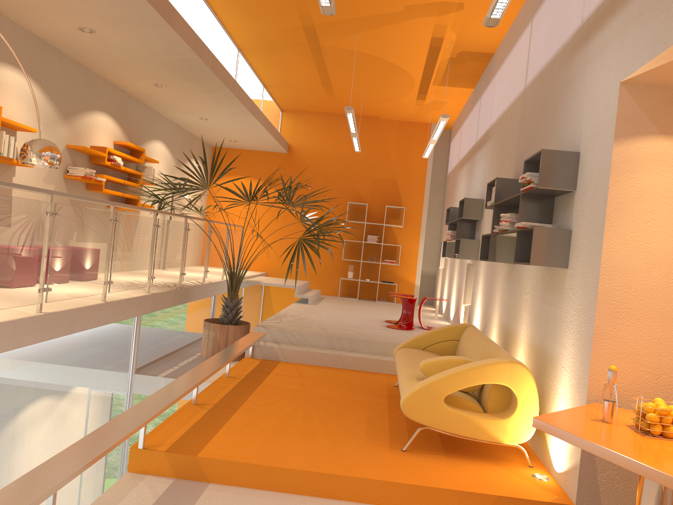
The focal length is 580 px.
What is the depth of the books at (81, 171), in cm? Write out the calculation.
Edges: (67, 170), (96, 171)
True size ≈ 34.7 cm
Size in pixels = √((96 − 67)² + (171 − 170)²) = 29 px
Depth = focal length × true size / size in pixels = 580 × 34.7 / 29 = 694.0 cm
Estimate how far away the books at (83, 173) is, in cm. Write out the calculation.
Edges: (68, 171), (95, 173)
True size ≈ 32.6 cm
Size in pixels = √((95 − 68)² + (173 − 171)²) = 27 px
Depth = focal length × true size / size in pixels = 580 × 32.6 / 27 = 700.3 cm
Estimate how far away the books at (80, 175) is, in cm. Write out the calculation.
Edges: (67, 173), (94, 177)
True size ≈ 33.6 cm
Size in pixels = √((94 − 67)² + (177 − 173)²) = 27 px
Depth = focal length × true size / size in pixels = 580 × 33.6 / 27 = 721.8 cm
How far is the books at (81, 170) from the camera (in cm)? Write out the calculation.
Edges: (67, 170), (96, 170)
True size ≈ 34.9 cm
Size in pixels = 96 − 67 = 29 px
Depth = focal length × true size / size in pixels = 580 × 34.9 / 29 = 698.0 cm
